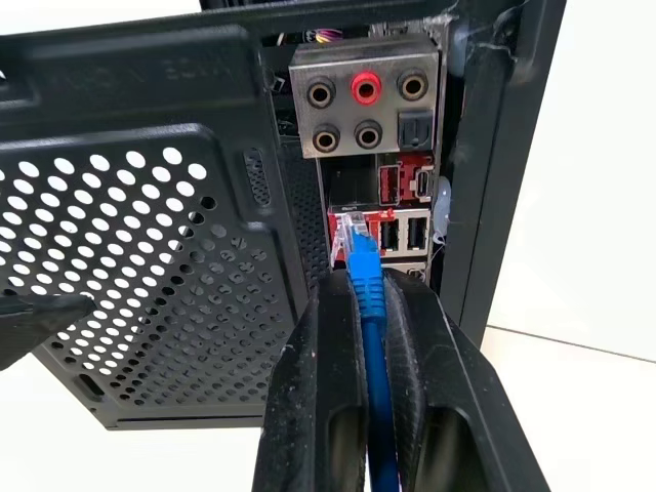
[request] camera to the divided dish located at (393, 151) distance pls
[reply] I can't tell, because I don't see any divided dish.
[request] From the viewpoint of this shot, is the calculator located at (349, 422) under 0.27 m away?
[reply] I don't see a calculator.
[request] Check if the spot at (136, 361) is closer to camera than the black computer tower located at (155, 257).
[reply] No.
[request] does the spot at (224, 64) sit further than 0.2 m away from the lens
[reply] No.
